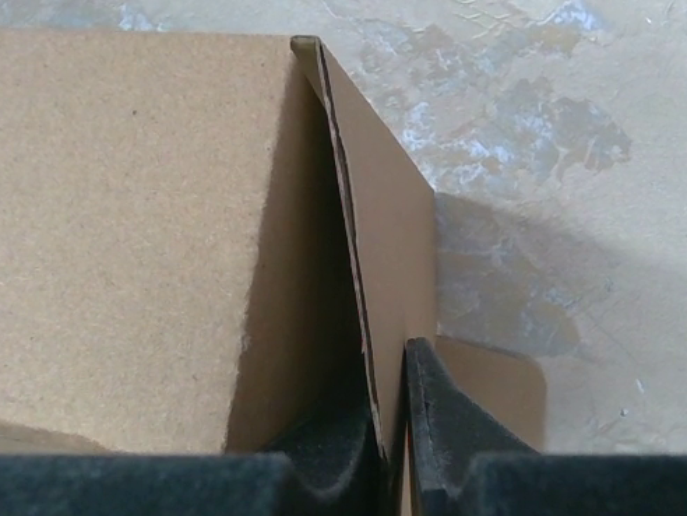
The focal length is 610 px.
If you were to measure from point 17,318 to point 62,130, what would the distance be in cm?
2.8

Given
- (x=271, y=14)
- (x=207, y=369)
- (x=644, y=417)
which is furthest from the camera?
(x=271, y=14)

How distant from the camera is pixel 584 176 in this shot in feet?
0.825

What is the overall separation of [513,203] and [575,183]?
1.09 inches

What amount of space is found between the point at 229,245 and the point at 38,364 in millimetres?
29

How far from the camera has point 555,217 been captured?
25.3cm

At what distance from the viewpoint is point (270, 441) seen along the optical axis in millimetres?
88

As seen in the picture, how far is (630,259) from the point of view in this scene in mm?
245

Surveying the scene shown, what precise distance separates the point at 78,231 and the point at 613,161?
0.733 ft

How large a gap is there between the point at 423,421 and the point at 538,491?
0.197 feet

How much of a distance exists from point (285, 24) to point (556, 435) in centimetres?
22.1

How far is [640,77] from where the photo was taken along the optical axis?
248 mm

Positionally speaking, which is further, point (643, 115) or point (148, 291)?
point (643, 115)

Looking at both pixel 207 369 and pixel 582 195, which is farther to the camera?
pixel 582 195

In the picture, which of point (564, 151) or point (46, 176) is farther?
point (564, 151)

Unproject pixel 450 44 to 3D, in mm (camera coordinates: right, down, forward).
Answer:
(48, -94, 269)

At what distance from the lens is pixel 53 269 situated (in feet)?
0.288

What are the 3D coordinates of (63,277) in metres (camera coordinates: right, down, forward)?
(-0.038, 0.003, 0.087)

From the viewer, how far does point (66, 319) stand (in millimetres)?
85

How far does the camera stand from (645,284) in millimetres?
243

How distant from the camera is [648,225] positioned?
244 mm

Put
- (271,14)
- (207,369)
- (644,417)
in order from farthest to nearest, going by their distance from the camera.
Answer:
(271,14)
(644,417)
(207,369)

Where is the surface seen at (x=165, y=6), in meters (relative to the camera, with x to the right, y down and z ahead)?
(-0.084, -0.120, 0.304)
